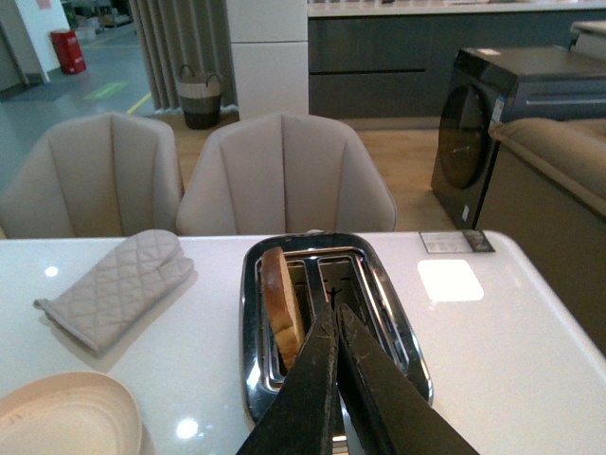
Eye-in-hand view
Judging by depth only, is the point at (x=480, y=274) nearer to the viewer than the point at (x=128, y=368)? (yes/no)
No.
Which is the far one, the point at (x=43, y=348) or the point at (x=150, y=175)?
point at (x=150, y=175)
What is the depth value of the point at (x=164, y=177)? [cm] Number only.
87.9
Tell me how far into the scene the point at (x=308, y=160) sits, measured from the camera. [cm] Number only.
91.2
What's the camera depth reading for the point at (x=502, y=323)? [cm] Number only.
58.9
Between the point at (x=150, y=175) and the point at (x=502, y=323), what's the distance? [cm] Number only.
81.1
